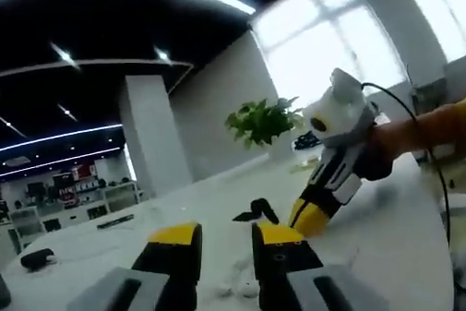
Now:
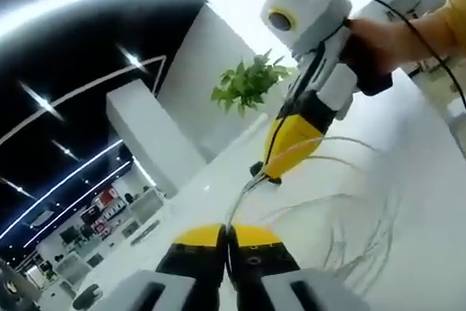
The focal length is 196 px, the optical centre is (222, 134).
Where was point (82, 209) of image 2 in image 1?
[57, 171]
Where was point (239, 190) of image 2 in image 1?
[230, 218]
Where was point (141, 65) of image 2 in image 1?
[169, 63]
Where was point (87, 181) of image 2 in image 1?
[73, 148]
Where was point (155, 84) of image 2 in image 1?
[173, 87]
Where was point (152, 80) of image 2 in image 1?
[172, 82]
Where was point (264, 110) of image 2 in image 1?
[268, 151]
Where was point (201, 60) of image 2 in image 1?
[225, 82]
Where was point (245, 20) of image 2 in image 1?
[280, 61]
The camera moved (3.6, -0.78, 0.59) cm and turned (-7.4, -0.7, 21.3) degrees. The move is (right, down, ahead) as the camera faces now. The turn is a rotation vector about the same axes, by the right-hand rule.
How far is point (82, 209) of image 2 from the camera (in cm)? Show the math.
Match in image 1: (57, 171)
Lens distortion: too large to triangulate
Depth ≈ 384.0 cm
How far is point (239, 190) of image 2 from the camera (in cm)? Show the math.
Match in image 1: (230, 218)
Lens distortion: too large to triangulate
Depth ≈ 35.3 cm
